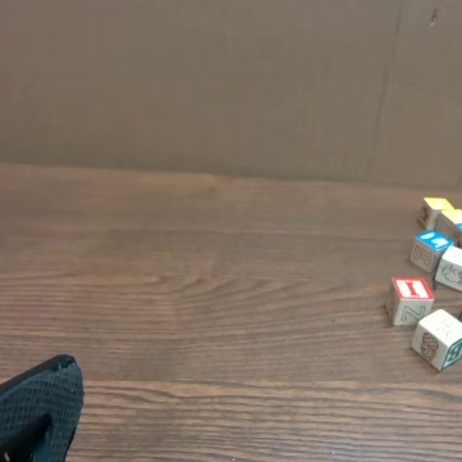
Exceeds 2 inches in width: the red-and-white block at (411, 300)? No
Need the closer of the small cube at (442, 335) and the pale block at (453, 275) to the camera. The small cube
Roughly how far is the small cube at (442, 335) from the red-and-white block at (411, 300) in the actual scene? 1.7 inches
